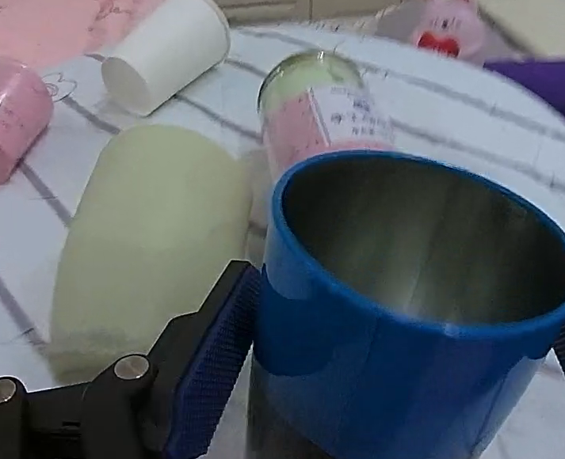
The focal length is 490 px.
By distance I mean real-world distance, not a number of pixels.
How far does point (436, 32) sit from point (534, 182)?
15.56 inches

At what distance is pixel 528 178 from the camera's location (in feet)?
0.865

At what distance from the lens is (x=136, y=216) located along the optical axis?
170mm

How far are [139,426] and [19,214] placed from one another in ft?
0.817

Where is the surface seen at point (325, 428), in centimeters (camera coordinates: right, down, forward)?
(0.7, 4.1, 9.5)

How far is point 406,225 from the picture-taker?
0.121 m

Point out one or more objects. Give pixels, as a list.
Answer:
- blue cup (401, 316)

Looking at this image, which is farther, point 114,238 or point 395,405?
point 114,238

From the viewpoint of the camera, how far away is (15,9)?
1064mm

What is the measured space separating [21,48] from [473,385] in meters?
1.073

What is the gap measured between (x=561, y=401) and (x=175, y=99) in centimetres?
31.5

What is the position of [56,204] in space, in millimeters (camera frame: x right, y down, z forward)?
(-142, -10, 282)

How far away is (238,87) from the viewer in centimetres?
36.3

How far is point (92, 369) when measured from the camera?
14.3 centimetres

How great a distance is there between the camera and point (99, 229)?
170 millimetres

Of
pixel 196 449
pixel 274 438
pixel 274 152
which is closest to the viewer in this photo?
pixel 196 449

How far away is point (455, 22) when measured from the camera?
0.564 meters

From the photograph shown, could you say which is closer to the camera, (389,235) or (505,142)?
(389,235)
